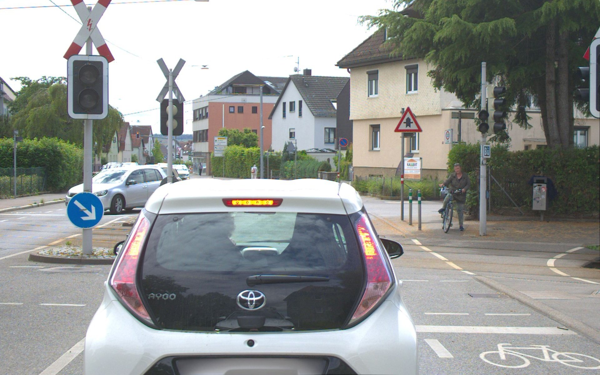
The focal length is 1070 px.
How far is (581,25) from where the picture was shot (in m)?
24.5

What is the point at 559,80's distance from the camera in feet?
91.8

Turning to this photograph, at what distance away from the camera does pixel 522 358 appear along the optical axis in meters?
9.01

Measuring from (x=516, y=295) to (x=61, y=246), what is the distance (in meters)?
10.2

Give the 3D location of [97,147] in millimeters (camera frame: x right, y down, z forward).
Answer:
(-12300, -2174, 65498)

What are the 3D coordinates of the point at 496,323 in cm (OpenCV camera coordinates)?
(211, 147, 1137)

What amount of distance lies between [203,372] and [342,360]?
639mm

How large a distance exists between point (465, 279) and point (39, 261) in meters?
6.74

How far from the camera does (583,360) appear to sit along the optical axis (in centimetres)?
896

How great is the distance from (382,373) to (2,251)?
15.9 metres

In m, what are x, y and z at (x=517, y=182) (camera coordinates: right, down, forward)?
(5.81, -0.04, 28.42)

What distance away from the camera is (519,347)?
963 centimetres

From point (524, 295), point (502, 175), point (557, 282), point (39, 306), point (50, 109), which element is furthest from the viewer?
point (50, 109)

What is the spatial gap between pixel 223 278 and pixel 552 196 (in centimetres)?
2359

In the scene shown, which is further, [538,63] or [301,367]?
[538,63]

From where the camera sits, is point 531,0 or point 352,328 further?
point 531,0

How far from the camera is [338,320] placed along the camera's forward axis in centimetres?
499

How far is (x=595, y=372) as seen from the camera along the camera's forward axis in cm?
832

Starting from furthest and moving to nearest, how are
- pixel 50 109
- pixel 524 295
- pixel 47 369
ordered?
pixel 50 109, pixel 524 295, pixel 47 369

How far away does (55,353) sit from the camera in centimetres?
876

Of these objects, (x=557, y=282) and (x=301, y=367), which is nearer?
(x=301, y=367)

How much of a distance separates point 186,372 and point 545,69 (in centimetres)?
2370

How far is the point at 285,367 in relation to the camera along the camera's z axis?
4.92m
